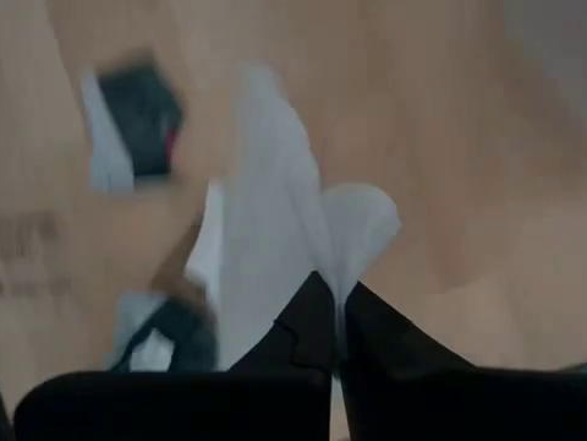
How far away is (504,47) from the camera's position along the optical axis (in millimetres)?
298

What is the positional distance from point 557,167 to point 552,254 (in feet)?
0.21

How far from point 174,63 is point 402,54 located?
0.17m

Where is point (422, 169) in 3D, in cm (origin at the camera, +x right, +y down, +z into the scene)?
(9.7, -3.8, 29.4)

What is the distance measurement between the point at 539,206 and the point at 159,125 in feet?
0.96

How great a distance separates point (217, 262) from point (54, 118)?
6.56 inches

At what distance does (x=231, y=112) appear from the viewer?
29.7 centimetres

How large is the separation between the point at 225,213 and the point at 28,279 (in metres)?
0.16

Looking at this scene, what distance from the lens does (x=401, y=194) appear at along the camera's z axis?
29.4cm

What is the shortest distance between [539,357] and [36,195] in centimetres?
39.6

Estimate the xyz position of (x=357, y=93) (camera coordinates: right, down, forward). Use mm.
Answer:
(49, -96, 297)

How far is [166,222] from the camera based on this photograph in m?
0.29

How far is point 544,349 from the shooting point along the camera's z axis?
0.29 metres

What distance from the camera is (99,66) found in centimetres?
30.0

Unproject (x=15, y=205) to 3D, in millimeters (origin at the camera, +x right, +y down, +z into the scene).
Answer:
(-210, -12, 297)

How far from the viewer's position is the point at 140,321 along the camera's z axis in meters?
0.29

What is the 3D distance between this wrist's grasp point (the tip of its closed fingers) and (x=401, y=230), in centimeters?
19.7

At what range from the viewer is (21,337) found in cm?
29.3

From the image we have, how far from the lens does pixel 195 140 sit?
29.7 centimetres

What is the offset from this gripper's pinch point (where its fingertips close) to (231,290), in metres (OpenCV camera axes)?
(-0.055, 0.031, 0.172)

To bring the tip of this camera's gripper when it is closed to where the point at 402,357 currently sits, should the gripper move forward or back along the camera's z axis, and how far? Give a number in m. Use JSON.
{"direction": "back", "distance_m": 0.048}

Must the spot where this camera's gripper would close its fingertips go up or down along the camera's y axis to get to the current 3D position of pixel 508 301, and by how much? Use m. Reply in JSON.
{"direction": "down", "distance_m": 0.042}
